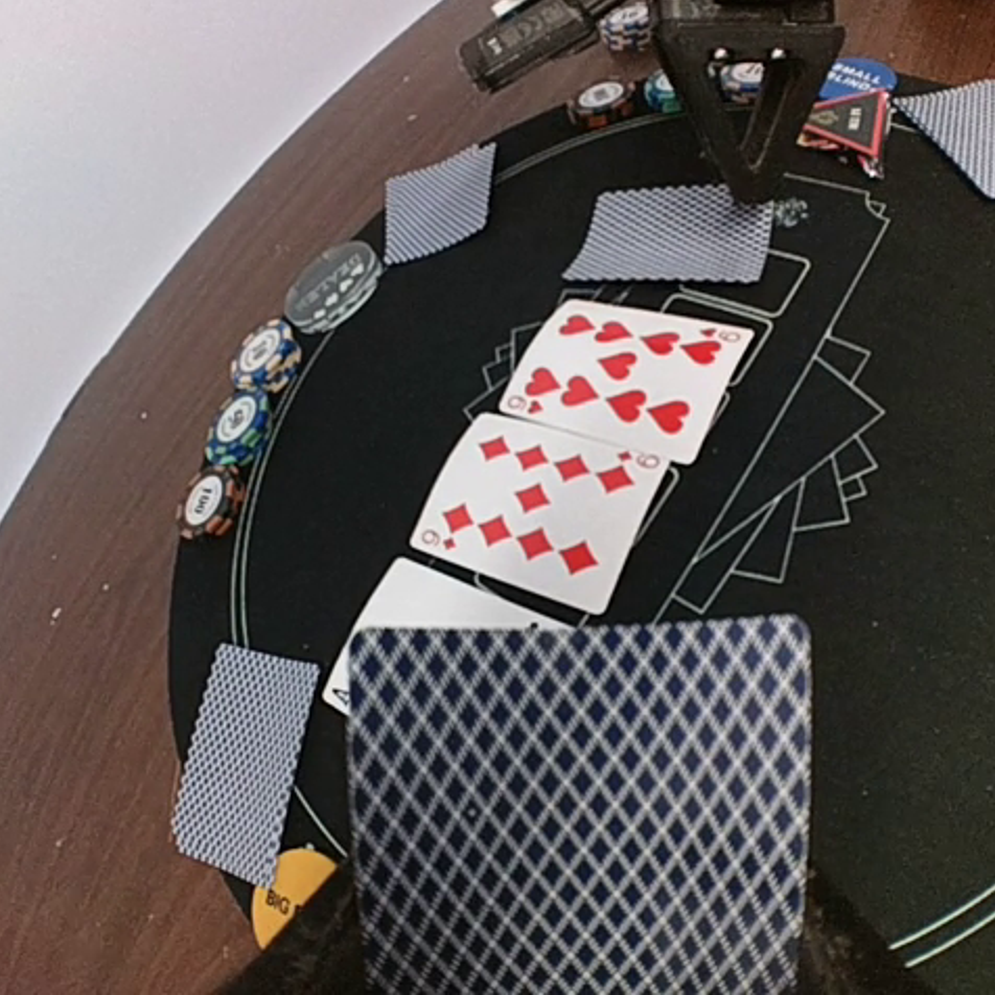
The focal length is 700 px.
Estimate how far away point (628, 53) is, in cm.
39.1
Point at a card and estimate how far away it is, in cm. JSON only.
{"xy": [536, 508], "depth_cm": 24.7}
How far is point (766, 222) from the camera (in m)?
0.273
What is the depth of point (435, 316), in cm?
32.0
